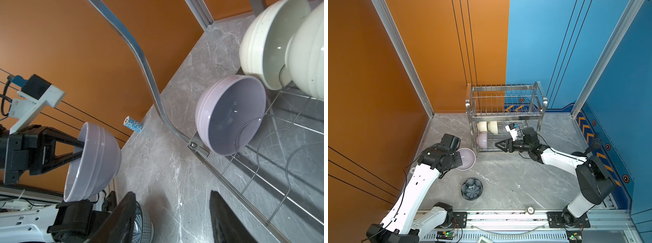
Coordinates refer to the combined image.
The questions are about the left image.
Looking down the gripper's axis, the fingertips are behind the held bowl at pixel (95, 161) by 89 millimetres.
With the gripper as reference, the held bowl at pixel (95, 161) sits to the left.
